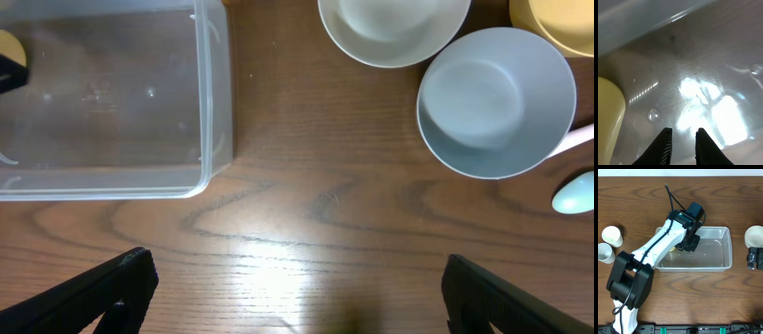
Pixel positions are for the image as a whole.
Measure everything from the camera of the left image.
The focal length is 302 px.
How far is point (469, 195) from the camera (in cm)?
29.3
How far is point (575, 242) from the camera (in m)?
0.288
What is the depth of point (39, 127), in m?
0.328
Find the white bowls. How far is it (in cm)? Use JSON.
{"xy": [496, 103], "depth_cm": 27.9}
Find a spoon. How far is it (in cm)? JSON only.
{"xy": [576, 196], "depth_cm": 27.5}
